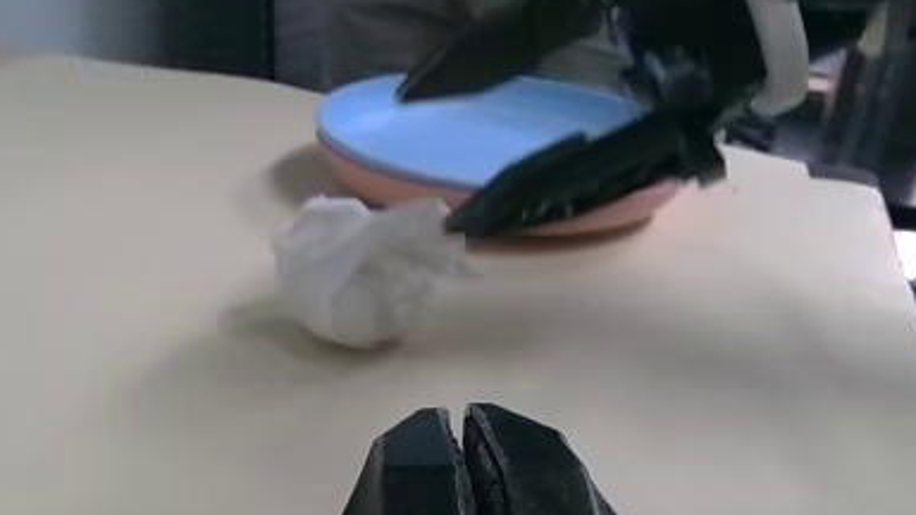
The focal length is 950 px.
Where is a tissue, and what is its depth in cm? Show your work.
Location: (356, 268)
Opposite edges: (278, 269), (450, 276)
Apparent size = √((450 − 278)² + (276 − 269)²) = 172 px
Actual size ≈ 5.7 cm
Depth = focal length × actual size ÷ apparent size = 950 × 5.7 ÷ 172 = 31.5 cm
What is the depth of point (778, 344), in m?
0.35
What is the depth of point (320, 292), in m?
0.31
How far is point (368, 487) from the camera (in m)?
0.08
